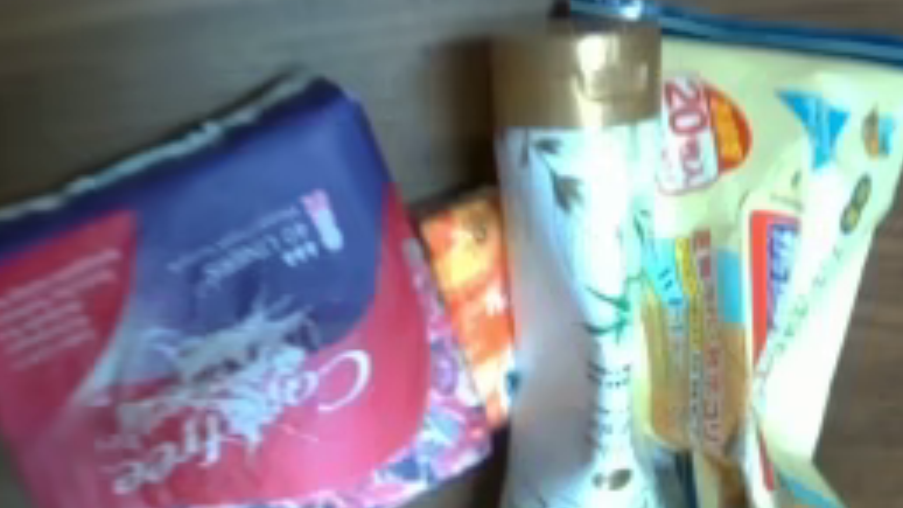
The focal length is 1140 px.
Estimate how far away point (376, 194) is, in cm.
32.0
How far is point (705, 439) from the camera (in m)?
0.338
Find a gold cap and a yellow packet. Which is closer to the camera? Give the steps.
Gold cap: at (575, 75), depth ≈ 30.5 cm
Yellow packet: at (792, 99), depth ≈ 36.4 cm
Depths: 30.5 < 36.4
Closer: gold cap
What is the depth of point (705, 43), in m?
0.372
